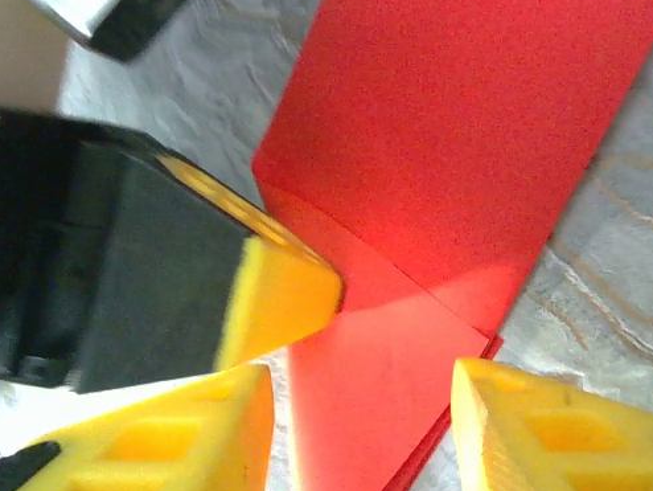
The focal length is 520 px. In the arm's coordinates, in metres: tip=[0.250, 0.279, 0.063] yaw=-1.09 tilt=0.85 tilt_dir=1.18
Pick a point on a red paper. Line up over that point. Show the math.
Red paper: at (492, 17)
Going straight down, the gripper lands at: (470, 354)
Gap right in the picture ~ 0.012 m
Gap up in the picture ~ 0.086 m
Picture right, in the arm's axes = (cos(yaw), sin(yaw)) = (cos(-1.09), sin(-1.09)) = (0.462, -0.887)
Picture up, in the arm's axes = (-sin(yaw), cos(yaw)) = (0.887, 0.462)
Move = gap right * picture right + gap up * picture up = 0.012 * (0.462, -0.887) + 0.086 * (0.887, 0.462) = (0.082, 0.029) m
New position = tip + move = (0.250, 0.279) + (0.082, 0.029) = (0.332, 0.308) m
Distance to move = sqrt(0.082**2 + 0.029**2) = 0.087 m
Lined up before moving (within 0.02 m)? 0.087 >= 0.02, so no
